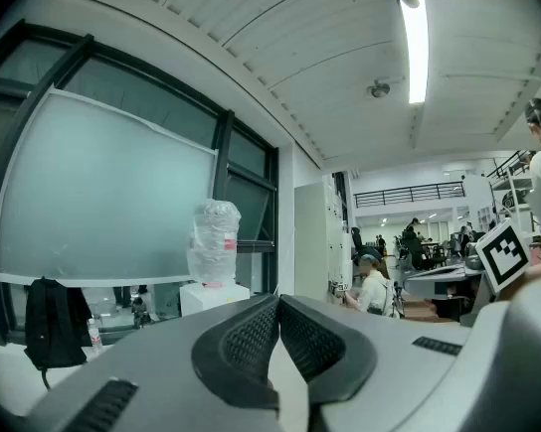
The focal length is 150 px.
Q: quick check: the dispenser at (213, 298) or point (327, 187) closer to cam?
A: the dispenser at (213, 298)
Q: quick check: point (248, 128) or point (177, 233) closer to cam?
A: point (177, 233)
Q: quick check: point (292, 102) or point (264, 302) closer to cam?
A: point (264, 302)
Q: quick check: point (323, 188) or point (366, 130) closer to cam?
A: point (323, 188)
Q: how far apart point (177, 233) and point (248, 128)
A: 1.58 metres
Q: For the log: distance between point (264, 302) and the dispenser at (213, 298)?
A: 0.68 metres
